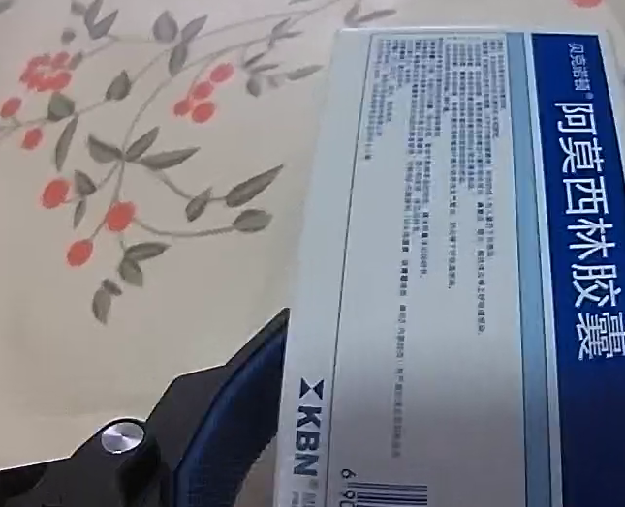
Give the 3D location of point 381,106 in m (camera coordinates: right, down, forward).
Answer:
(0.014, -0.030, 0.121)

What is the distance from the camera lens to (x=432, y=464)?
87 mm

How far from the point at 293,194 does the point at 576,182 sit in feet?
0.218

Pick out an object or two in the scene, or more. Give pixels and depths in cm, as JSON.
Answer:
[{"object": "floral bedspread", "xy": [79, 29], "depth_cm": 19.9}]

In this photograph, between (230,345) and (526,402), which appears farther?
(230,345)

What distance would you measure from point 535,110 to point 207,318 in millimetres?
84

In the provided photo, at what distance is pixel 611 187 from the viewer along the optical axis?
101 millimetres

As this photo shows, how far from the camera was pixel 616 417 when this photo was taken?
8.3 cm

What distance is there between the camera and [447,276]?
101 millimetres

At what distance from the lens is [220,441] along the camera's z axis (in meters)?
0.090

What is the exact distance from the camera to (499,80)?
0.117 m

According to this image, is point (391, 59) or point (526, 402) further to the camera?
point (391, 59)

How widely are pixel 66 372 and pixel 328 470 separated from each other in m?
0.078

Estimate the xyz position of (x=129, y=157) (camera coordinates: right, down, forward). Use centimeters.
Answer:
(-5.2, -2.5, 16.2)

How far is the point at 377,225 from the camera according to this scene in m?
0.109

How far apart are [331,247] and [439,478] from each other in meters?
0.045

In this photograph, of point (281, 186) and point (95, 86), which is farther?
point (95, 86)

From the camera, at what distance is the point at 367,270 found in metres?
0.105
